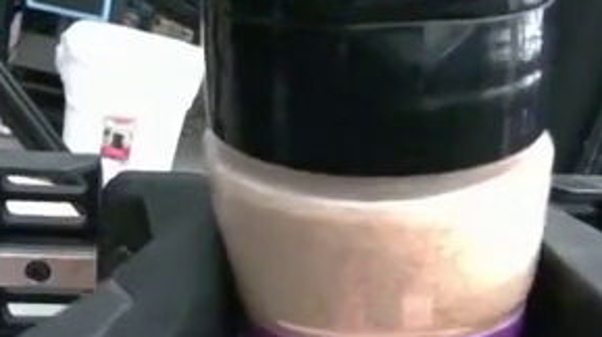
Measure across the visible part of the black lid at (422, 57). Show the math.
Physical span ≈ 3.9 cm
Edge pixels: (207, 57), (548, 57)
Apparent span = 548 - 207 = 341 px
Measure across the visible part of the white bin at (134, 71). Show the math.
Physical span ≈ 36.2 cm
Edge pixels: (66, 91), (183, 120)
Apparent span = sqrt((183 - 66)^2 + (120 - 91)^2) = 121 px
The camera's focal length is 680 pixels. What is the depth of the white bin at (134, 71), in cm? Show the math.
Depth = focal length * physical span / apparent span = 680 * 36.2 / 121 = 203.4 cm
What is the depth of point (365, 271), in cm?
7.3
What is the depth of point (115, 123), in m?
2.01
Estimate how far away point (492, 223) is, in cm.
7.4
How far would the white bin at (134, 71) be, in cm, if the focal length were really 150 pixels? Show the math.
Depth = focal length * physical span / apparent span = 150 * 36.2 / 121 = 44.9 cm
